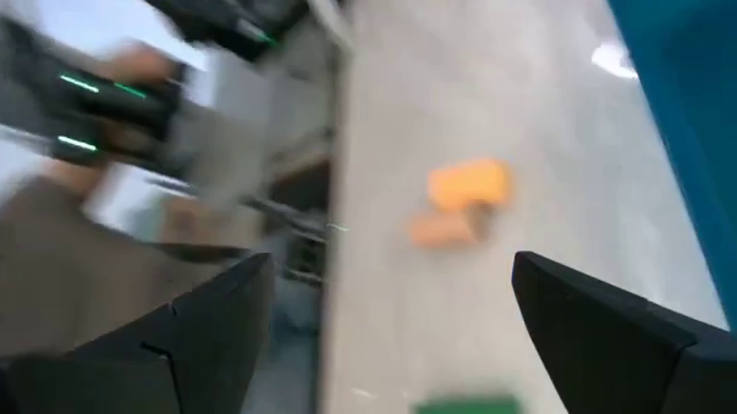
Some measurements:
Estimate depth: the spot at pixel x=359, y=133. Answer in cm.
47.0cm
If you measured straight from the spot at pixel x=210, y=334 to the spot at pixel x=359, y=133 with a ruler, what would you get, in cm?
41.6cm
I need to know: is the spot at pixel x=356, y=185 nearer the camera than the spot at pixel x=210, y=334 is? Yes or no?
No
Estimate the true distance between the spot at pixel x=296, y=274 and the spot at pixel x=256, y=37. Answer in cm.
52.4cm
Which is at a greater distance from the camera, the spot at pixel x=256, y=37 or the spot at pixel x=237, y=379?
The spot at pixel x=256, y=37
Judging by depth only, is the spot at pixel x=296, y=274 nearer to the viewer than the spot at pixel x=363, y=408? Yes or no?
No
